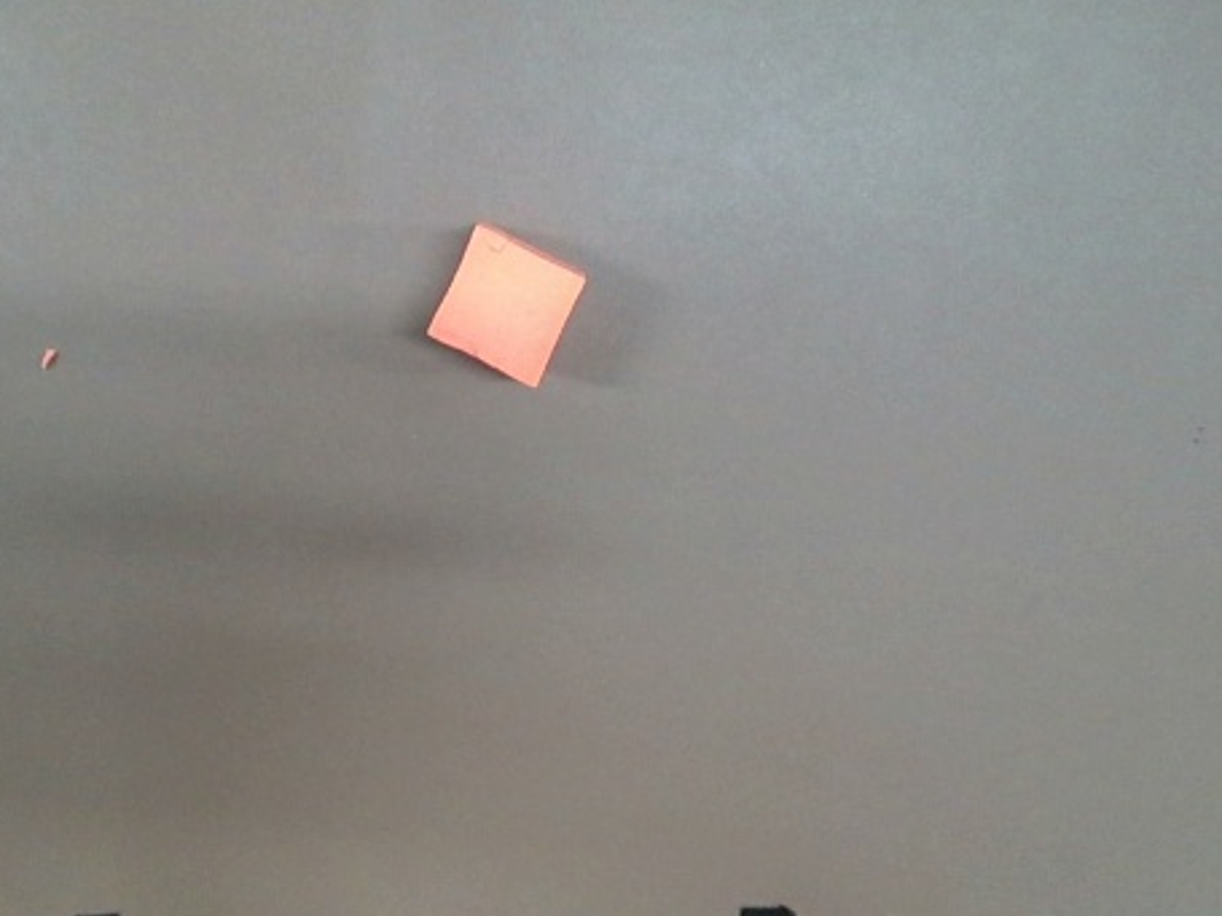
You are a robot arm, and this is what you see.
the orange block depth value (inches): 21
